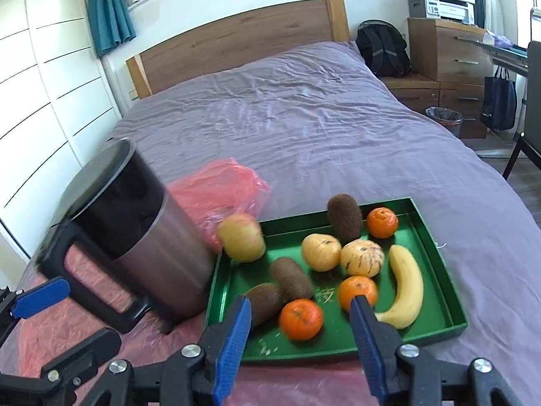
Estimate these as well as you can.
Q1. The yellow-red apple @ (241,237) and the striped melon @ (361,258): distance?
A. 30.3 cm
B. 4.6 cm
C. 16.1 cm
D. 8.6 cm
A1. C

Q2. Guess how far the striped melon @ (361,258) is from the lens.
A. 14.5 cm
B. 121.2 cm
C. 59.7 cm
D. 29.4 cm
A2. D

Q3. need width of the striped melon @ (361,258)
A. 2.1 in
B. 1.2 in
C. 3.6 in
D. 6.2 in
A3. A

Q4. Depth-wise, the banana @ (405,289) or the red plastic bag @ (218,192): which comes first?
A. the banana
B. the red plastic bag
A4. A

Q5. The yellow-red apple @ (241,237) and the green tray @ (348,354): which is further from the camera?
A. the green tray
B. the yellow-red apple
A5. B

